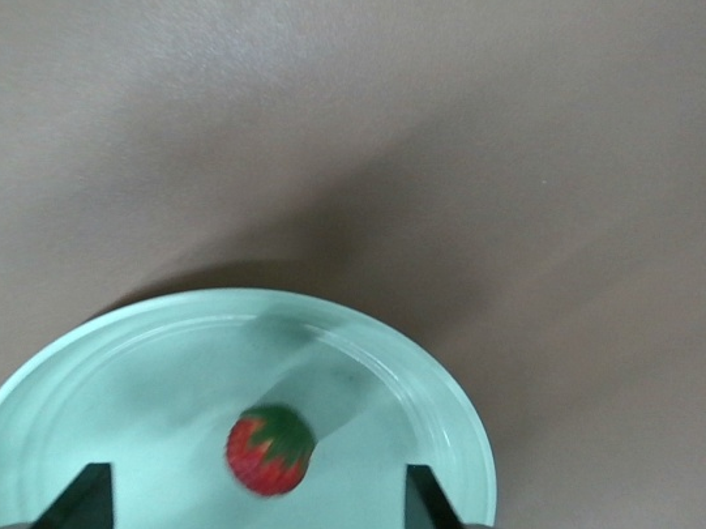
Q: Can I get the width of the strawberry?
A: 3.0 cm
